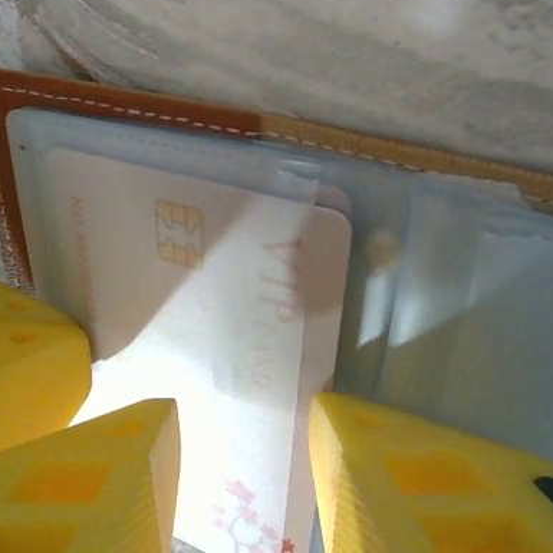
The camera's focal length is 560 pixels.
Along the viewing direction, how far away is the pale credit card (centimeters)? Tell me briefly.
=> The camera depth at the pale credit card is 9.4cm.
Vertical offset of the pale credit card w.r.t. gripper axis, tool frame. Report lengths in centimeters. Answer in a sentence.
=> For the arm to point straight at the pale credit card, its up/down shift in the gripper's own frame is 2.0cm up.
